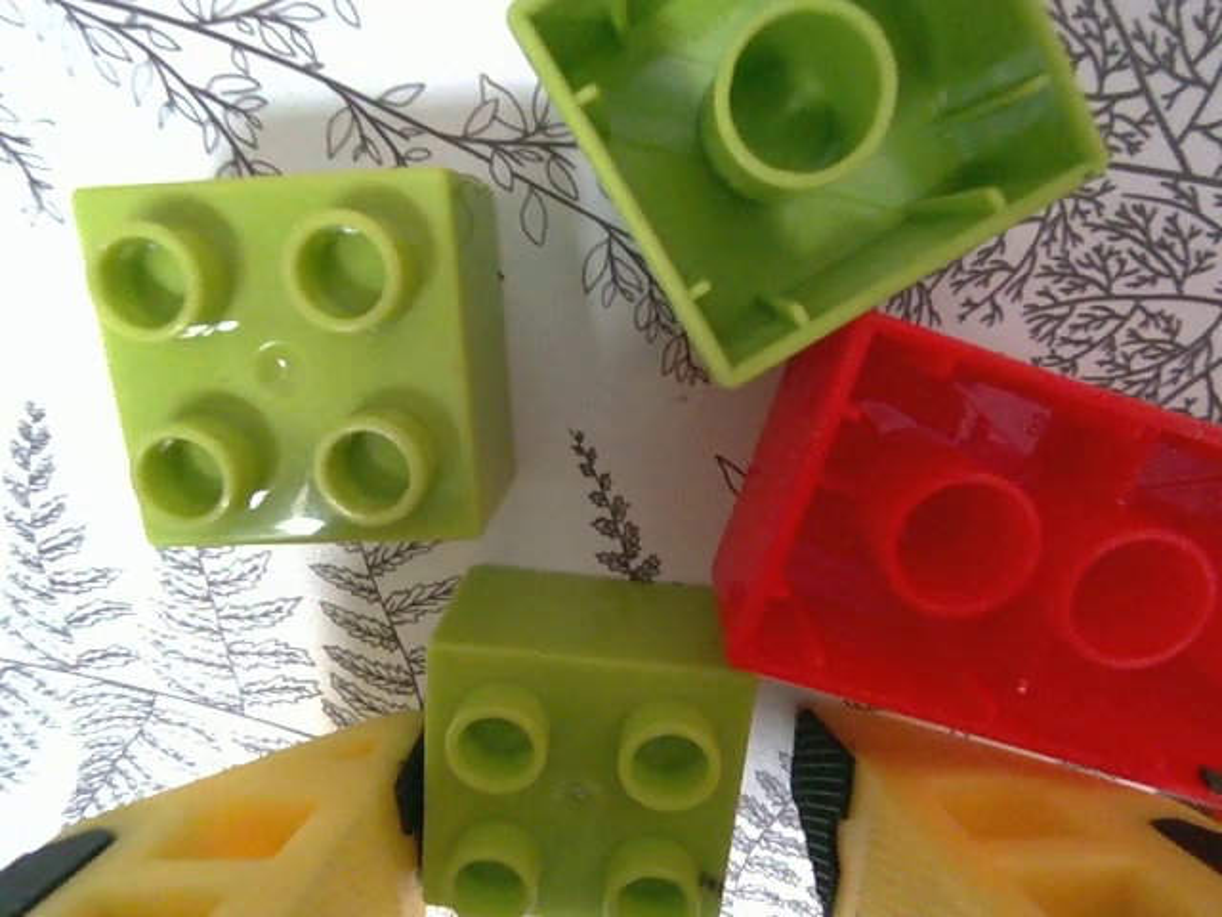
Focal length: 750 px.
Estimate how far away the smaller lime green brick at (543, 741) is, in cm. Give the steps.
Actual span: about 3.1 cm
Opposite edges: (424, 740), (747, 744)
Apparent span = sqrt((747 - 424)^2 + (744 - 740)^2) = 323 px
Depth = focal length * actual span / apparent span = 750 * 3.1 / 323 = 7.2 cm
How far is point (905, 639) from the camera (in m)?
0.07
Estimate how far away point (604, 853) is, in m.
0.07
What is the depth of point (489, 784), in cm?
6.9
